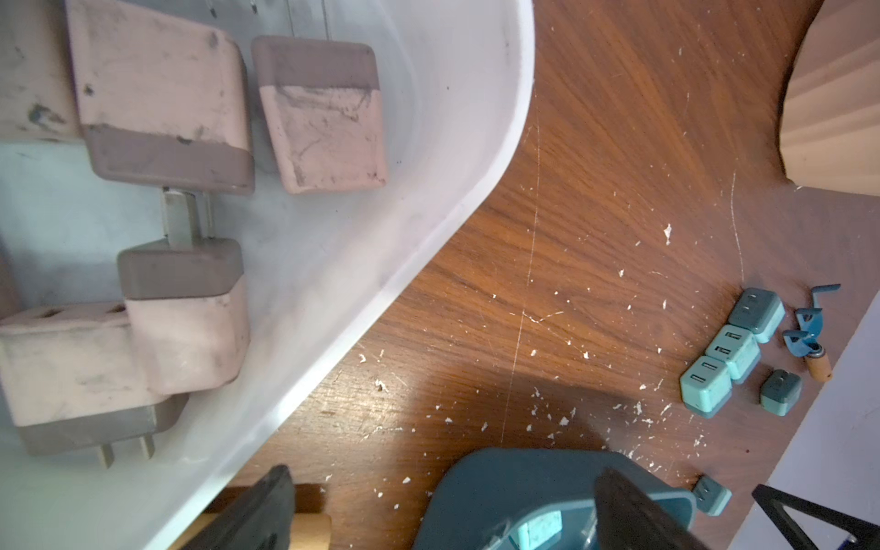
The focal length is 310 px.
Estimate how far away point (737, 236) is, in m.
0.292
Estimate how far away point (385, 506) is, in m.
0.207
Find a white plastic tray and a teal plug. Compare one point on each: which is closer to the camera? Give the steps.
White plastic tray: pixel (334, 250), depth ~ 14.4 cm
Teal plug: pixel (734, 348), depth ~ 30.9 cm
Depths: 14.4 < 30.9
Closer to the camera: white plastic tray
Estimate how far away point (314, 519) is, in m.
0.172
